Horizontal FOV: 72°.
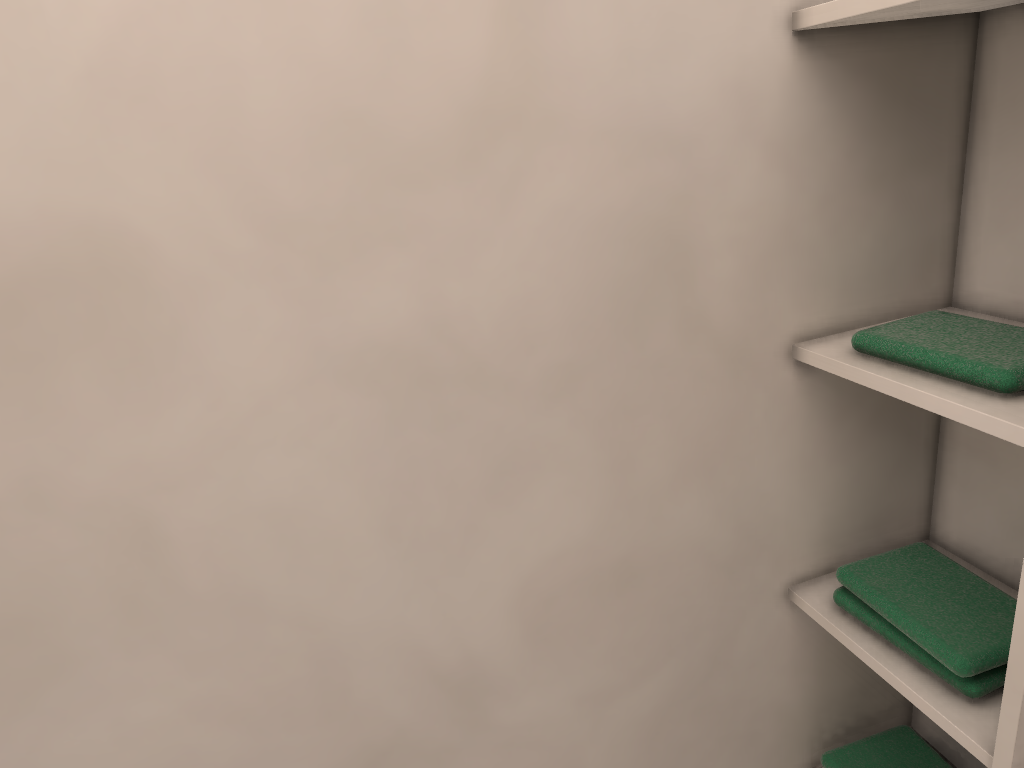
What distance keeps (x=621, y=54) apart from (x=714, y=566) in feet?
2.85

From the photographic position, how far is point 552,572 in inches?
45.92

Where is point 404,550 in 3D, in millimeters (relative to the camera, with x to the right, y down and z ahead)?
(-163, 252, 1068)

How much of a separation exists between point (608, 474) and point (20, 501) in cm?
81.4

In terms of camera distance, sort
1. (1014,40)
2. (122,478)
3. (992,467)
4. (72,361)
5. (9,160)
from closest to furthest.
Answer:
1. (9,160)
2. (72,361)
3. (122,478)
4. (1014,40)
5. (992,467)

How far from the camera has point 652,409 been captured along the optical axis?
113.4cm

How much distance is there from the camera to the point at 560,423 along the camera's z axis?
1088 mm

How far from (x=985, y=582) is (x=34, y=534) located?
1.44 meters

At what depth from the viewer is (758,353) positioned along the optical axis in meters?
1.17

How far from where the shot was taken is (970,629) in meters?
1.09

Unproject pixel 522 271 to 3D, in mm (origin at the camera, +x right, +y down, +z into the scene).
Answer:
(15, -159, 996)

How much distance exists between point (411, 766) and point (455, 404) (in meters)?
0.65

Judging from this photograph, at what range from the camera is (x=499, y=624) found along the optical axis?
3.818 ft

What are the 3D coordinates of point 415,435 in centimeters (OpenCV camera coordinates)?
(-13.9, 7.4, 101.8)

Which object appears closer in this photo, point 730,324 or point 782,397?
point 730,324

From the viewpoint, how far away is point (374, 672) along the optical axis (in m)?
1.11

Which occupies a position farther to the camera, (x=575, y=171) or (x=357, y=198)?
(x=575, y=171)

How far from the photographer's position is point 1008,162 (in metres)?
1.12

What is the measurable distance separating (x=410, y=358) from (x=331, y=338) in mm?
111

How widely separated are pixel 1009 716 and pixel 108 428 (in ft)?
3.98

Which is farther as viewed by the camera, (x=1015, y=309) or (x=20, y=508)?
(x=1015, y=309)

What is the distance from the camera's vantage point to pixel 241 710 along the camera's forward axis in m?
1.06

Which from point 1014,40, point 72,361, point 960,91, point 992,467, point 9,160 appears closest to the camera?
point 9,160
